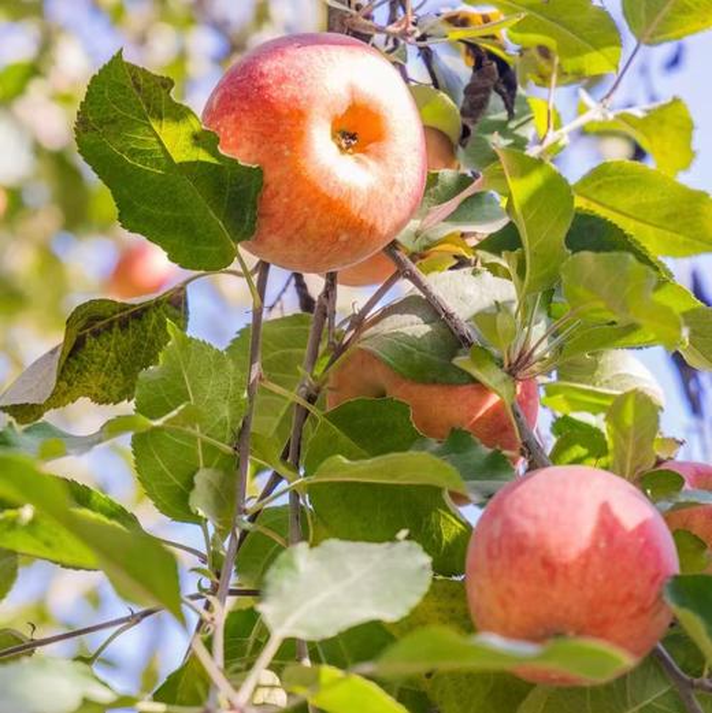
The z-distance from the camera to the branch at (240, 470) is 27.1 in.
A string stretched from the sunlit leaf at (166, 169) to the apple in background at (323, 148) would measure 2.2 in.
The sunlit leaf at (166, 169) has a depth from the camera of 27.1 in.
The depth of the point at (408, 189) is 28.0 in.
The distance from the point at (240, 427) to the branch at (240, 470) is 0.9 in.
